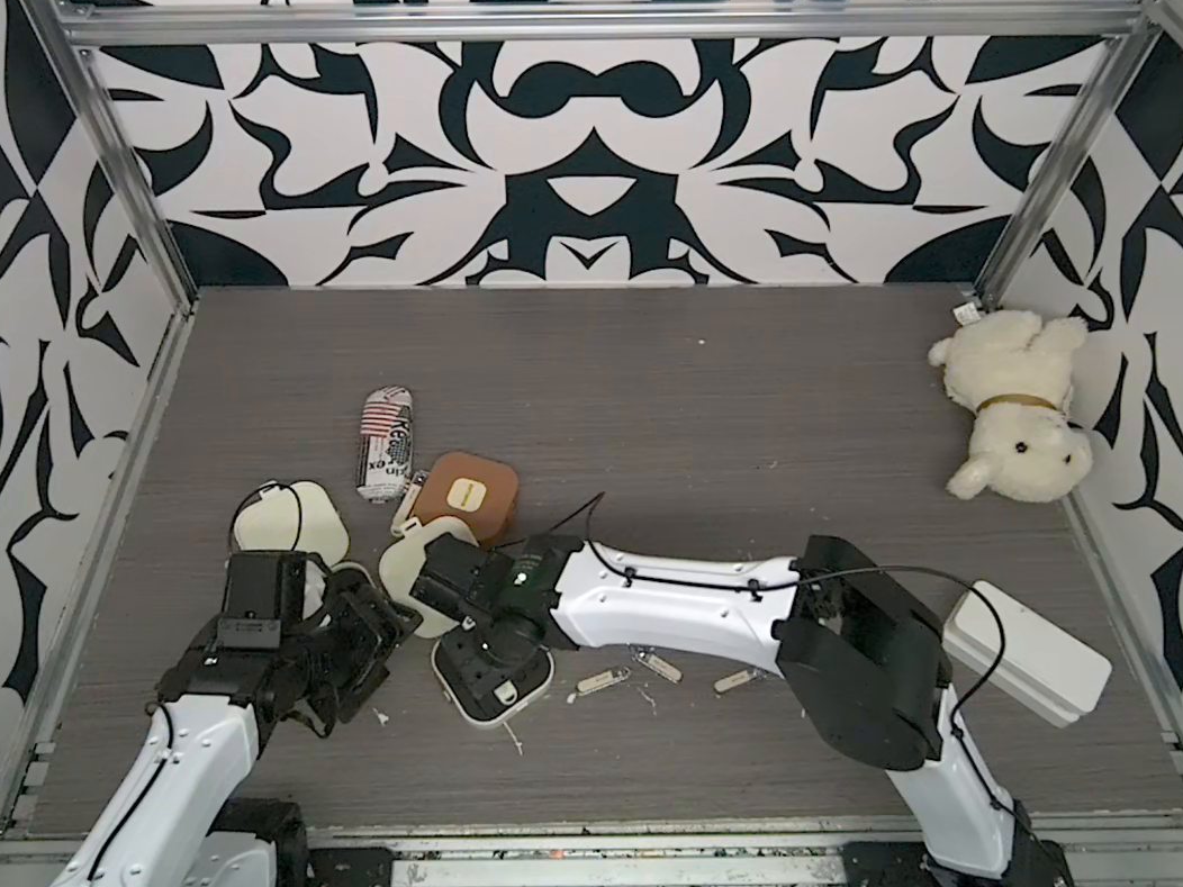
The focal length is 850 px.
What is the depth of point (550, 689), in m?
0.869
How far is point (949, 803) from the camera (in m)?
0.583
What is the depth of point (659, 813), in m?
0.806
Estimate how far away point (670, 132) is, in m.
1.079
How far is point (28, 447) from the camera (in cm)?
92.8
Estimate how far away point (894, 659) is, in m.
0.531
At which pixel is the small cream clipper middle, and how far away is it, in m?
(658, 664), 0.880 m
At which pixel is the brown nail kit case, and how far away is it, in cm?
(481, 489), 99.8 cm
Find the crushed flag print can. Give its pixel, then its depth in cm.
(386, 444), 101.7 cm
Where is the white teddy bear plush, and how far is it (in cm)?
(1012, 372), 103.0 cm
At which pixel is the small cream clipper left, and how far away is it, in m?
(595, 682), 0.877 m
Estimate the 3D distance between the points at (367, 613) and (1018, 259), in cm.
100.3
